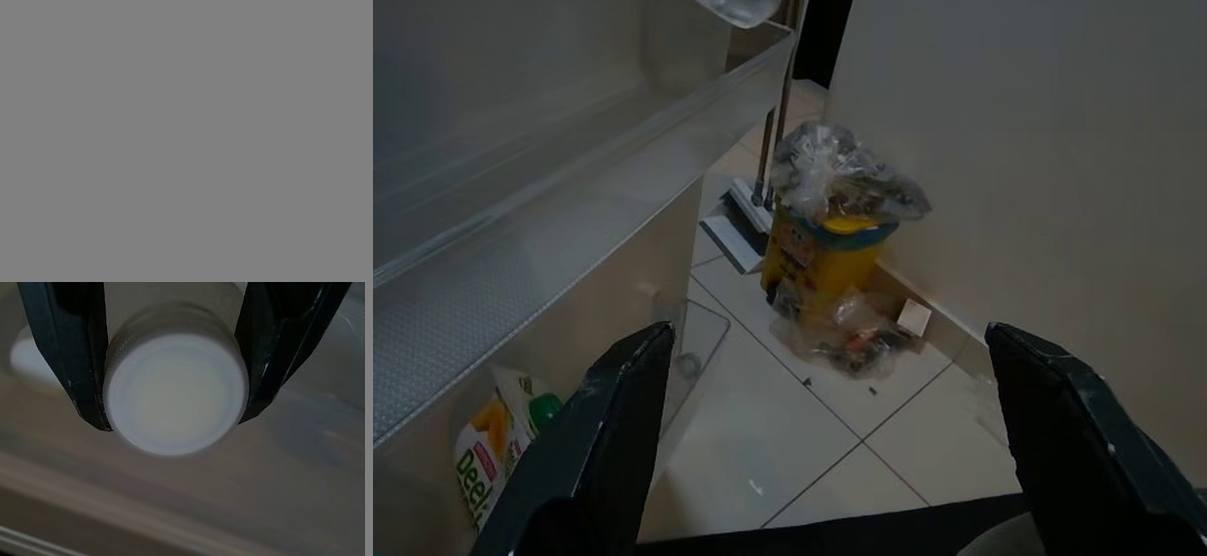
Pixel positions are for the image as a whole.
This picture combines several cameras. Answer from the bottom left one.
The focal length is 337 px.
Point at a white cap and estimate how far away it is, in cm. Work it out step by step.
Location: (173, 391)
Edges: (176, 304), (176, 455)
Apparent size = 455 - 304 = 151 px
True size ~ 3.7 cm
Depth = focal length * true size / apparent size = 337 * 3.7 / 151 = 8.3 cm
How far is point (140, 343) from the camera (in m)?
0.07
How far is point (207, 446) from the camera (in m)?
0.09
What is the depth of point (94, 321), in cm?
7.2
